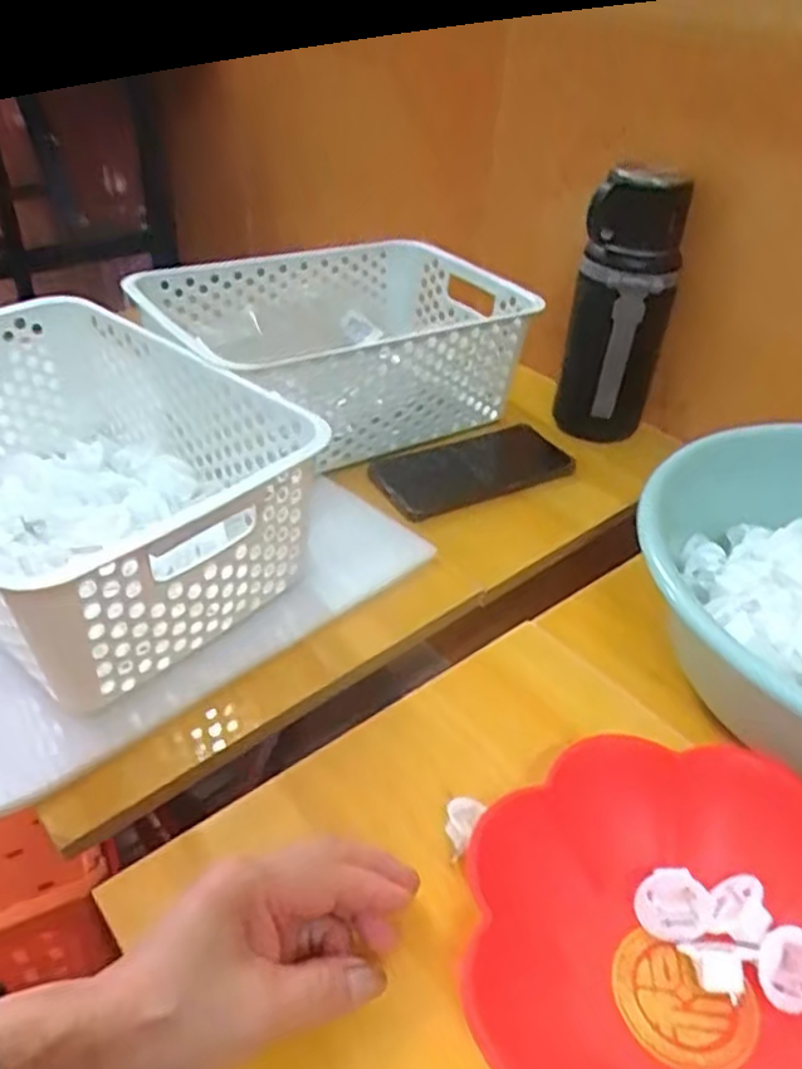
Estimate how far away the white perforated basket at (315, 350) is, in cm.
70.2
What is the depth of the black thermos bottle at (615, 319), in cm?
66.8
